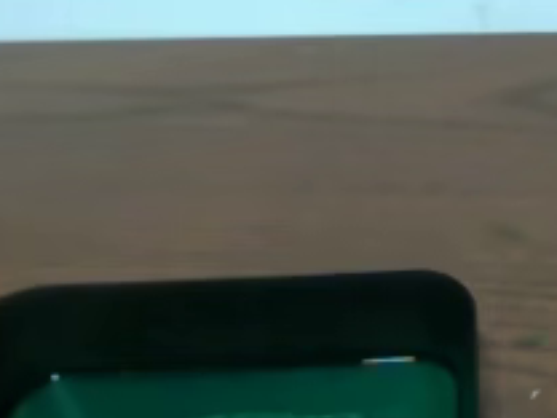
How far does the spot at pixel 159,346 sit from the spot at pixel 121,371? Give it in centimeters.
1.9 cm

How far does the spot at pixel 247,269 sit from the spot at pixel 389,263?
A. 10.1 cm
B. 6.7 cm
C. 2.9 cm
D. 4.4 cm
B. 6.7 cm

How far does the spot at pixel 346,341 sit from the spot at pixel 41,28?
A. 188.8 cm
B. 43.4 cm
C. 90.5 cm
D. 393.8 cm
B. 43.4 cm

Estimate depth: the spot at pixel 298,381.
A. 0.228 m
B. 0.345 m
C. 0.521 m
B. 0.345 m

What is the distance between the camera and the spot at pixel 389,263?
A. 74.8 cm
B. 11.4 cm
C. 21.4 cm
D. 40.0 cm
D. 40.0 cm

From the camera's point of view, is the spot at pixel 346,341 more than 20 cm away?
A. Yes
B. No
A. Yes

